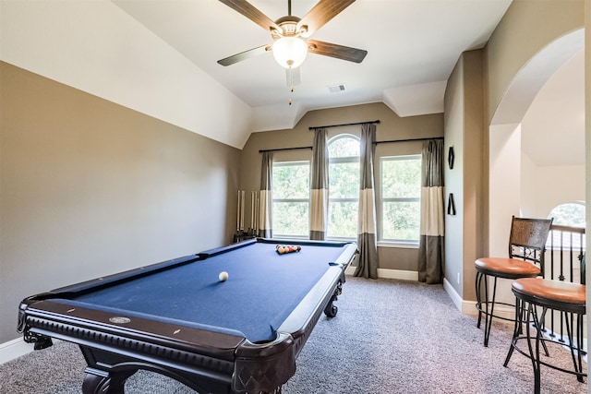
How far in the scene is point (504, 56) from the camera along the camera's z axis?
2416mm

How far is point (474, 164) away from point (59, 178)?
163 inches

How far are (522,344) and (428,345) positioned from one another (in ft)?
2.73

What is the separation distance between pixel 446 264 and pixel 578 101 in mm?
2706

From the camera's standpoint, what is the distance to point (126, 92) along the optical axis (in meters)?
2.80

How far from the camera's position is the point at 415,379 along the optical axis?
1.78 m

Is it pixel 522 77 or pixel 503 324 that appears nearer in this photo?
pixel 522 77

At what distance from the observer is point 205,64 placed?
3328 mm

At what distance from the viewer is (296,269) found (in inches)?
74.4

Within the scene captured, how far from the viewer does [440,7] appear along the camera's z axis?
7.64 ft

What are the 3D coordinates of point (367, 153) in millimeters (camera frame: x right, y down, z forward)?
(1210, -734, 4398)

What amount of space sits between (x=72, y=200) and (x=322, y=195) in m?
3.37

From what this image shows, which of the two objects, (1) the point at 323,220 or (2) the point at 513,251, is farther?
(1) the point at 323,220

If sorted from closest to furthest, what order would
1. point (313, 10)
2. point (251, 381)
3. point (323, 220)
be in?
point (251, 381), point (313, 10), point (323, 220)

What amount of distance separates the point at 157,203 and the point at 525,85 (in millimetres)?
4056

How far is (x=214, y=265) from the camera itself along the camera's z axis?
6.69 ft

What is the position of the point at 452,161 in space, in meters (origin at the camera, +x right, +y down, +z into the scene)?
(2.07, -0.46, 3.44)

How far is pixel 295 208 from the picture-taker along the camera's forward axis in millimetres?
5047

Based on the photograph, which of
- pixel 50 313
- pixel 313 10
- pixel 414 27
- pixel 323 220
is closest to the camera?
pixel 50 313

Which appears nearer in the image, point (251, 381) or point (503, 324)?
point (251, 381)

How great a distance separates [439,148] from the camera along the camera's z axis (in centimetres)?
404

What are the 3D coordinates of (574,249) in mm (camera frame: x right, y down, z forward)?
(4584, 864, 4270)

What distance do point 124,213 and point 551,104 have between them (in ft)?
18.5
